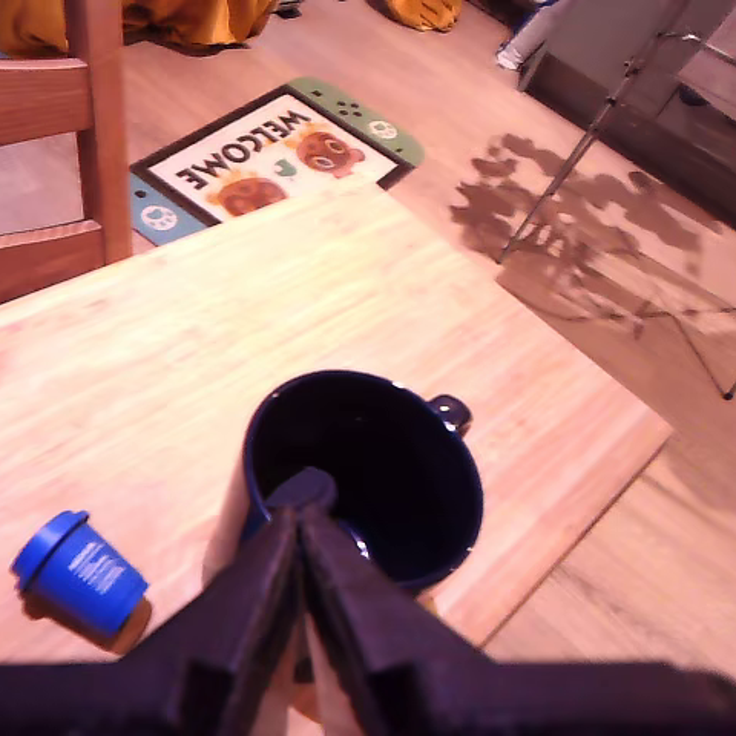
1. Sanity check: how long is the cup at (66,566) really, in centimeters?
4.5 centimeters
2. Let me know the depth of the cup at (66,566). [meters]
0.249 meters
